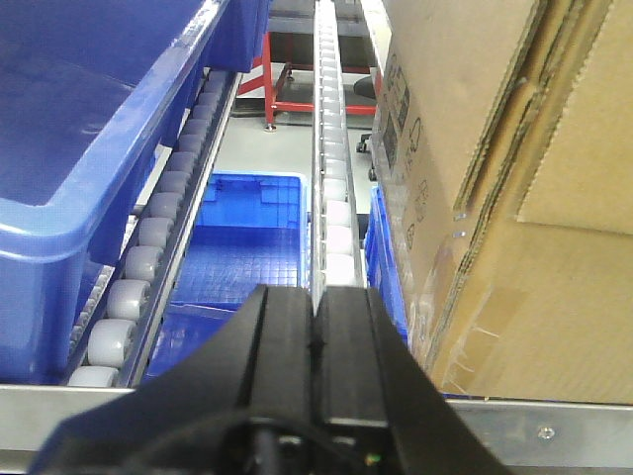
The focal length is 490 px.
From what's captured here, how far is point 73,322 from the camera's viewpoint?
11.36 inches

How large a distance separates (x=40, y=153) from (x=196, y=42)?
200 millimetres

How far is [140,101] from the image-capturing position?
0.287m

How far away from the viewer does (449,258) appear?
25.3cm

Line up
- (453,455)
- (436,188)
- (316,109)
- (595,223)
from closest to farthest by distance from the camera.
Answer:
(453,455), (595,223), (436,188), (316,109)

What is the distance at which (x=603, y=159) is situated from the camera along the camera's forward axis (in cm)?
17.8

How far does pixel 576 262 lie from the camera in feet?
0.721

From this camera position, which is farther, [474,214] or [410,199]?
[410,199]

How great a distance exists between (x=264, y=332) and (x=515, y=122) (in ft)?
0.480

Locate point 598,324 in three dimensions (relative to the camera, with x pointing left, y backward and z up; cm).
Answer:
(-14.9, -25.0, -5.5)

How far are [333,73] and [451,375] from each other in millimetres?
499

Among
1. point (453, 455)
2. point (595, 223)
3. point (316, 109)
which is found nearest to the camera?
point (453, 455)

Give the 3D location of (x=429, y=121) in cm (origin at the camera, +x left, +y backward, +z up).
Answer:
(-7.7, -30.5, 5.9)

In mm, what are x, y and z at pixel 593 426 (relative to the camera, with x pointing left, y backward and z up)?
(-169, -289, -124)

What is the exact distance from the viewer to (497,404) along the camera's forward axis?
283 millimetres

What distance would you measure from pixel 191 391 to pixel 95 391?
0.240 metres

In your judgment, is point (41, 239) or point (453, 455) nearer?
point (453, 455)

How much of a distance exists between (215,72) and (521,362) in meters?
0.548

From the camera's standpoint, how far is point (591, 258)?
218 mm

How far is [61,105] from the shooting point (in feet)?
1.756

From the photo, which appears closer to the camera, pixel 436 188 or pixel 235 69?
pixel 436 188

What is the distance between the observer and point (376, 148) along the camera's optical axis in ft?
1.901

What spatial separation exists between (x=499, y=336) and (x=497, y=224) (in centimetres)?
7.5
